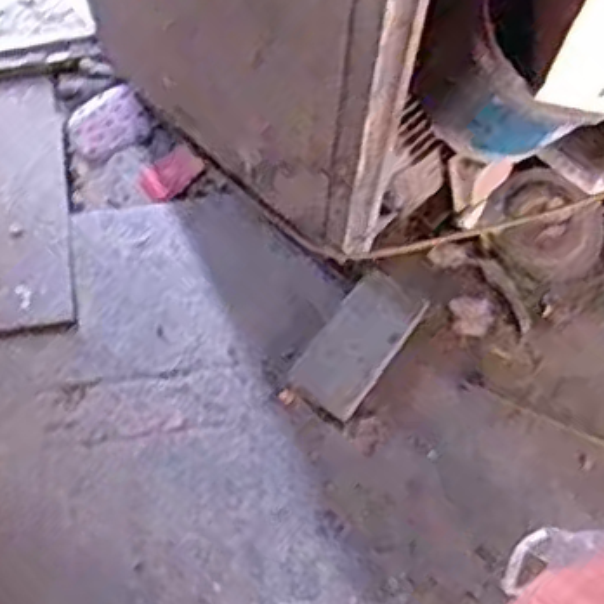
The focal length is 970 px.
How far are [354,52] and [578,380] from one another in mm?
748

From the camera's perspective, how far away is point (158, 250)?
1645mm

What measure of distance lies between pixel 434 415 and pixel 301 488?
0.247 m

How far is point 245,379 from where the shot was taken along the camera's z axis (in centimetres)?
157.3

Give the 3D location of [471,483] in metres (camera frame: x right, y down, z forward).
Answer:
(0.267, 0.289, 1.546)

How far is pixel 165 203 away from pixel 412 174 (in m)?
0.431

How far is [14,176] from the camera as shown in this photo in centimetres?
170.2

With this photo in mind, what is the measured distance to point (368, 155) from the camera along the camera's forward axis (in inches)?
49.93

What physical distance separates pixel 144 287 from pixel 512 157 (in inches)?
24.71

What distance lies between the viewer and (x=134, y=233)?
166.5cm

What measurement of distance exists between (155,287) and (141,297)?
0.030 meters

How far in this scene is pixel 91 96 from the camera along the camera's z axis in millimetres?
1746

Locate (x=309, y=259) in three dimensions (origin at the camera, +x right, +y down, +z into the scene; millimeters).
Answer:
(11, -69, 1600)

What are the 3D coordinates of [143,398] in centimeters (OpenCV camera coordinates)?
(-25.8, 15.7, 155.4)

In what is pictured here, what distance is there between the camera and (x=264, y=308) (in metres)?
1.604

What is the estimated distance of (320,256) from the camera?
5.253ft

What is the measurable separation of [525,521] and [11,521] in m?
0.810

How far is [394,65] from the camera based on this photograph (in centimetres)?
111.5
